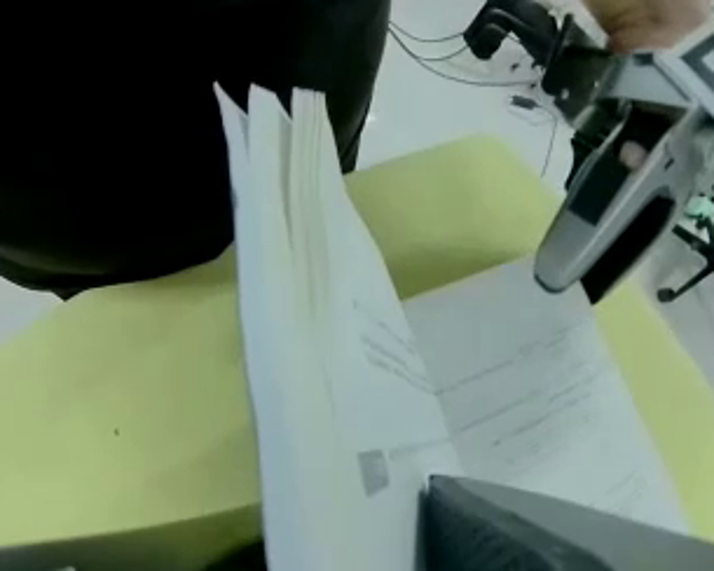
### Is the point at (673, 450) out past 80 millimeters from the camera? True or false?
true

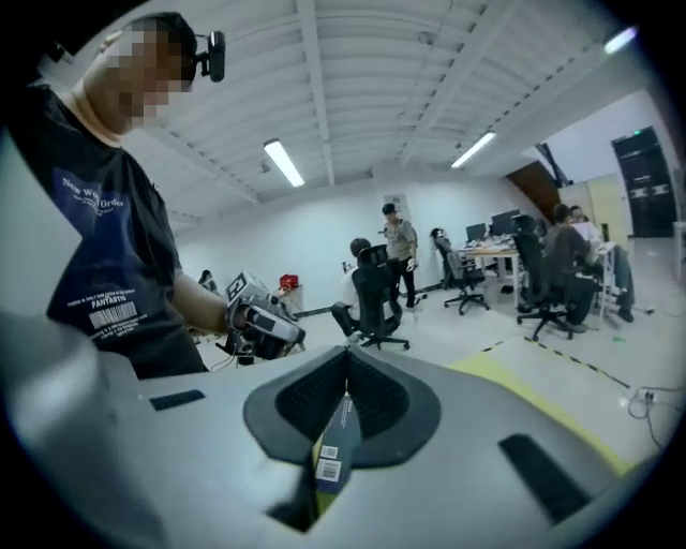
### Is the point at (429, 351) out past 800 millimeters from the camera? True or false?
true

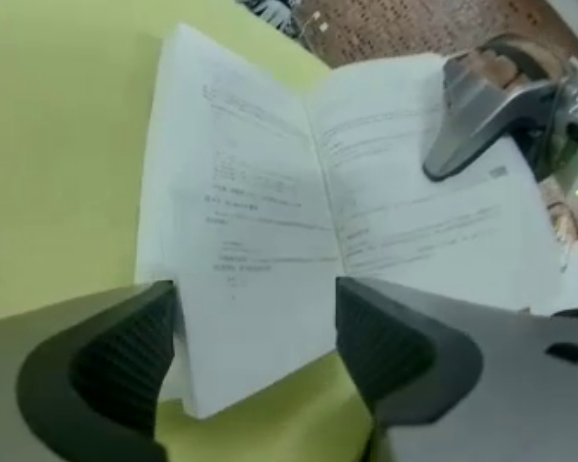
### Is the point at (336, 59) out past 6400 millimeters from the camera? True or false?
false

